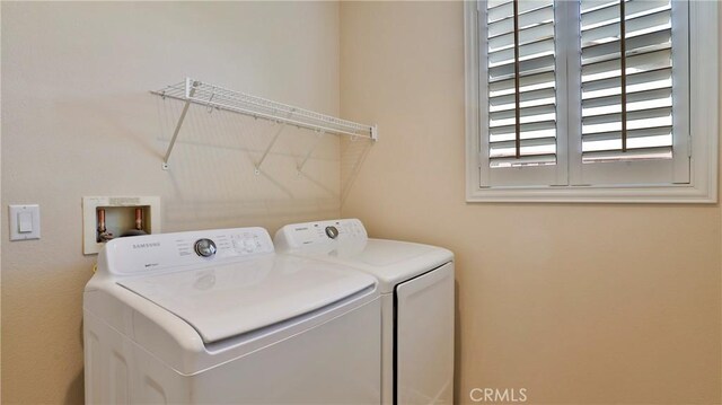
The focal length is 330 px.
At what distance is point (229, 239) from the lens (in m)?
1.29

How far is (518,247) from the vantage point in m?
1.50

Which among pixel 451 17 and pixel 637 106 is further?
pixel 451 17

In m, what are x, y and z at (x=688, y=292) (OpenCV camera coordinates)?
(1.17, 0.32, 1.19)

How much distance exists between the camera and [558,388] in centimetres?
143

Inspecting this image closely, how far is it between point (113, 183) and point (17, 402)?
70cm

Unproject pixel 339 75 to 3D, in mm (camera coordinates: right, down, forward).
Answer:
(-141, -819, 2131)

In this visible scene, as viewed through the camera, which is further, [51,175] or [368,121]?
[368,121]

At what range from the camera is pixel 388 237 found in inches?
75.6

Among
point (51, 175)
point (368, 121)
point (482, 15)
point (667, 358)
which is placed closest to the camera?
point (51, 175)

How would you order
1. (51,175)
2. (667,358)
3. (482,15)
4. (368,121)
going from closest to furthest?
(51,175)
(667,358)
(482,15)
(368,121)

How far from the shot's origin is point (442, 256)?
4.69 ft

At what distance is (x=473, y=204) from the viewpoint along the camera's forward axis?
5.30ft

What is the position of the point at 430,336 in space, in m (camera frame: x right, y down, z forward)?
(0.28, 0.53, 1.32)

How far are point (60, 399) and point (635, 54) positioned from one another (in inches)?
92.1

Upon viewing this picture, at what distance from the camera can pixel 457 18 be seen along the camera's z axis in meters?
1.66

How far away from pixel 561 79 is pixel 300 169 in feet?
4.30

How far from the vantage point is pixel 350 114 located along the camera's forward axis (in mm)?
2078

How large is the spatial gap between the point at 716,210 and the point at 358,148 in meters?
1.58

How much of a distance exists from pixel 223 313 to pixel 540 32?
1.63 metres

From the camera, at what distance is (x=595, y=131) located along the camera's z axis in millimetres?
1336

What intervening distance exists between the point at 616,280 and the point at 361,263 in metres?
1.01
